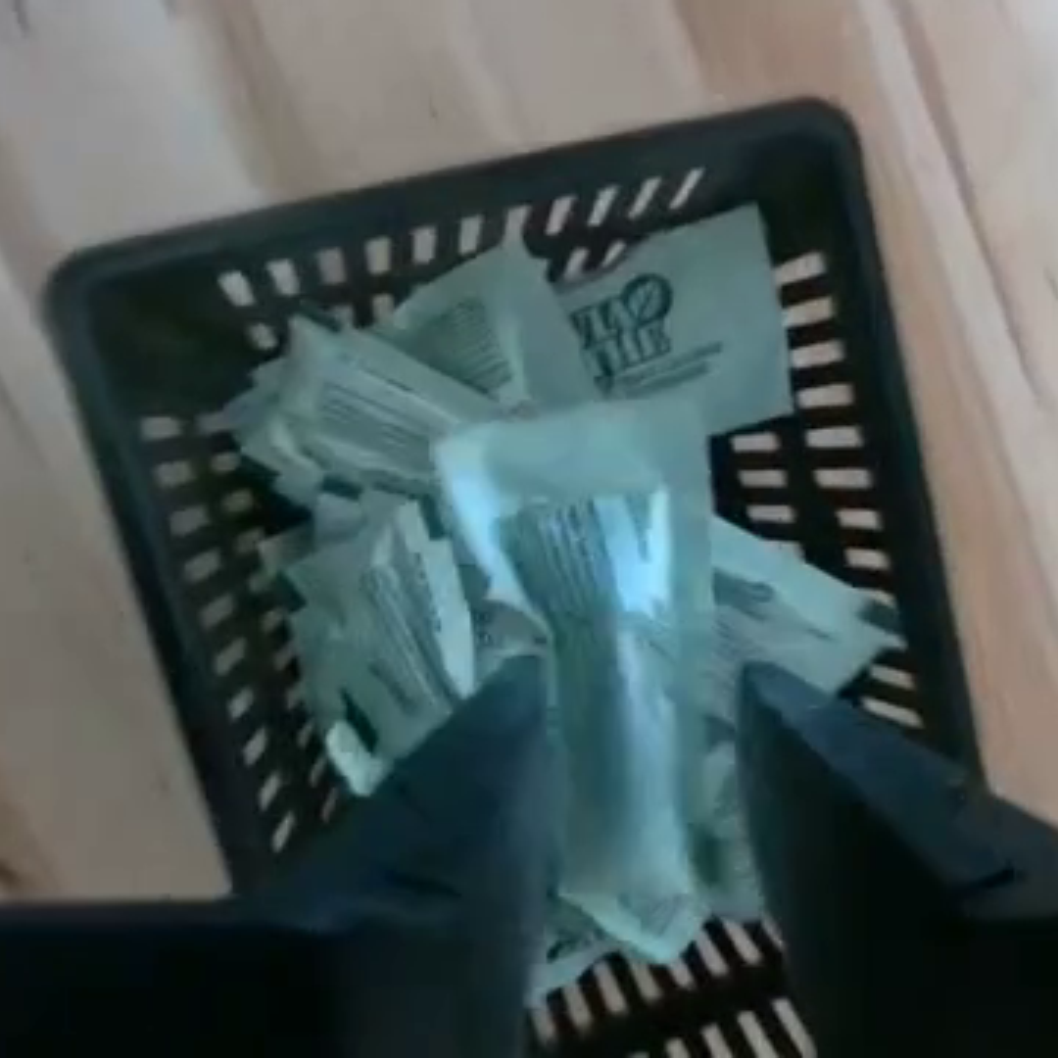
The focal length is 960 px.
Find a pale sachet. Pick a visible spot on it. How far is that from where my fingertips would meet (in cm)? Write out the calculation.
Where the fingertips would meet: at (657, 693), depth ≈ 10.9 cm
Pale sachet: at (674, 312), depth ≈ 15.4 cm
Forward = object depth - fingertip depth = 15.4 - 10.9 = 4.5 cm
Right of the fingertips ≈ 0.7 cm
Down from the fingertips ≈ -5.3 cm
Total distance = √(forward² + right² + down²) = √(4.5² + 0.7² + (-5.3)²) = 7.0 cm
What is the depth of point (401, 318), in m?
0.150
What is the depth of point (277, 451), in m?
0.150
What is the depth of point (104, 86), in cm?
16.6
